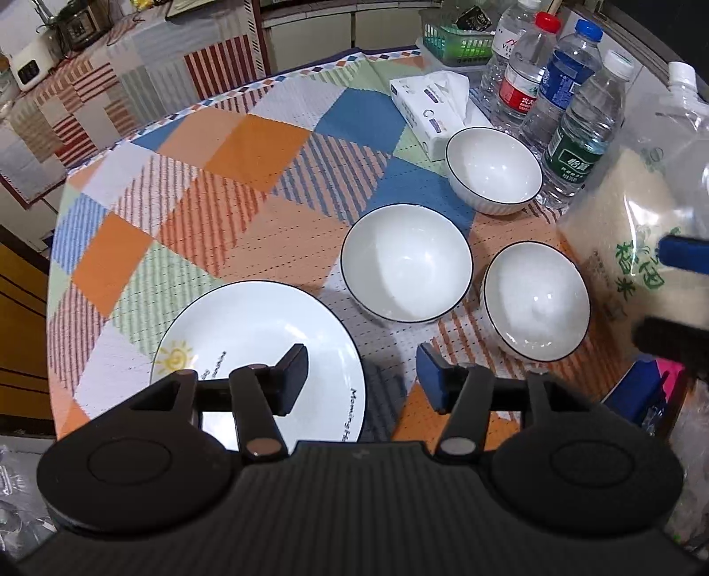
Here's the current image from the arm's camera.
**Question:** Is the surface at (624, 169) further back in the scene than the surface at (446, 215)? Return JSON.
**Answer:** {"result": false}

**Question:** What's the z-distance of the surface at (402, 235) from the camera? Use mm. No need to be exact. Return JSON.
**Answer:** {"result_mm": 338}

**Question:** Can you tell me which is farther away, the surface at (145, 66) or the surface at (611, 326)? Return JSON.
**Answer:** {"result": "surface at (145, 66)"}

